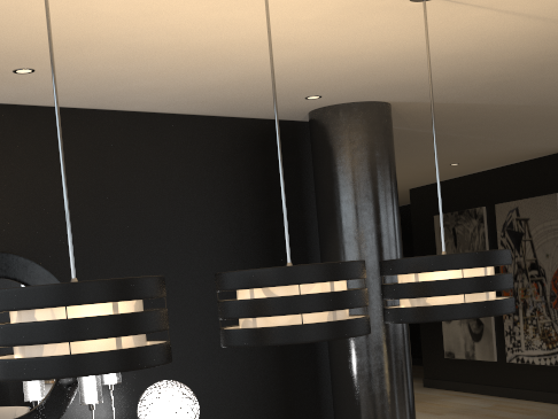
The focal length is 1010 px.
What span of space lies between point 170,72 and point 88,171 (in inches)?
38.8

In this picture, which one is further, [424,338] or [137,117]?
[424,338]

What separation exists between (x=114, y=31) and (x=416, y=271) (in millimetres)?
1621

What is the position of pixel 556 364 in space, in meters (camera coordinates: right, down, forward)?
(3.05, 1.71, 11.15)

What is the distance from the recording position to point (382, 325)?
6606 mm

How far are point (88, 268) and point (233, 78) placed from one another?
1.37m

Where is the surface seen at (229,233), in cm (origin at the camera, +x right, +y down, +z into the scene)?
(-33, 16, 665)

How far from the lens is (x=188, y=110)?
642 centimetres

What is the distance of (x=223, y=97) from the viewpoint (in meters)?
6.08

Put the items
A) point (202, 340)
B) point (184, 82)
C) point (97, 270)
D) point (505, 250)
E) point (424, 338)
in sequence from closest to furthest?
point (505, 250)
point (184, 82)
point (97, 270)
point (202, 340)
point (424, 338)

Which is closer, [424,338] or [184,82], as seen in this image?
[184,82]

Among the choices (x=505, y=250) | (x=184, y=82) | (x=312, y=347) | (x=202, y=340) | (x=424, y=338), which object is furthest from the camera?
(x=424, y=338)

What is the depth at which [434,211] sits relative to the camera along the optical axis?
13.5 metres

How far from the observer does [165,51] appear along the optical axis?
4812 mm

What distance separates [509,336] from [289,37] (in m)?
7.98

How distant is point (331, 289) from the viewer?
3.47 meters

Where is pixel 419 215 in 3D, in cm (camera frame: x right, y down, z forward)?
(189, 9, 1386)

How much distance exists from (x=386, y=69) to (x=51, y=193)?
199cm

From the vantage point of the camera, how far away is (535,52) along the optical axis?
5.69 metres

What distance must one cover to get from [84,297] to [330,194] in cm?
410

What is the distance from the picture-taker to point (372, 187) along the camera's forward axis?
6.67 meters

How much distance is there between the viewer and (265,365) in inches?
265

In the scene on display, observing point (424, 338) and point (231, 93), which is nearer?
point (231, 93)
